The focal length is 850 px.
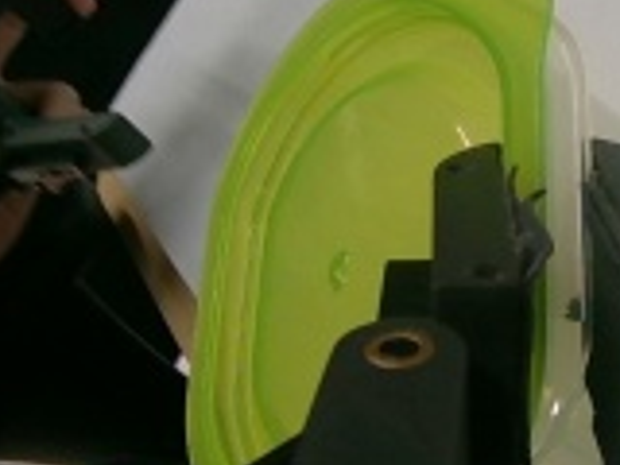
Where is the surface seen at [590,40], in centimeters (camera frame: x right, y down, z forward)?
(7.8, -5.3, 22.2)

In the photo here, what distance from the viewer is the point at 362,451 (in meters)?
0.065

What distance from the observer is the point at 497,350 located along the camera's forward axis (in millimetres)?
81

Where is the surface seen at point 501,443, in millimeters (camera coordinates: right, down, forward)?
(19, 21, 83)

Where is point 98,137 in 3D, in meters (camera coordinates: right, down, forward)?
(-0.064, -0.030, 0.278)

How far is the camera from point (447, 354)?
75mm

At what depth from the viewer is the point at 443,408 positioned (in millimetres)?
68

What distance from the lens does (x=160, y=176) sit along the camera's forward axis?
435 millimetres

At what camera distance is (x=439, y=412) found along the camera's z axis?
0.068m

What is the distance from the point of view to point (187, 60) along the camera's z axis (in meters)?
0.468

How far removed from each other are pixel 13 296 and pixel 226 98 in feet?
0.484

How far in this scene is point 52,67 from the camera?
49.19 inches

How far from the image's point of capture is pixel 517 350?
0.081 metres
